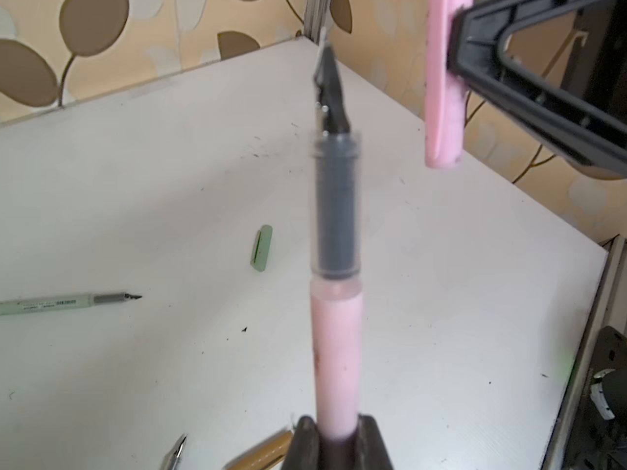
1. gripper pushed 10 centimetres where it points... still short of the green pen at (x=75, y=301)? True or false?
True
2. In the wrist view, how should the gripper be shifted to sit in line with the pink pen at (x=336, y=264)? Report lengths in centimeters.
0 centimetres left, 5 centimetres up
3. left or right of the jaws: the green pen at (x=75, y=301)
Left
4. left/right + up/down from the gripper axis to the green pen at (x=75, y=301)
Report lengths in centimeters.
25 centimetres left, 9 centimetres down
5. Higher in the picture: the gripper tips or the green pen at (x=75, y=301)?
The green pen at (x=75, y=301)
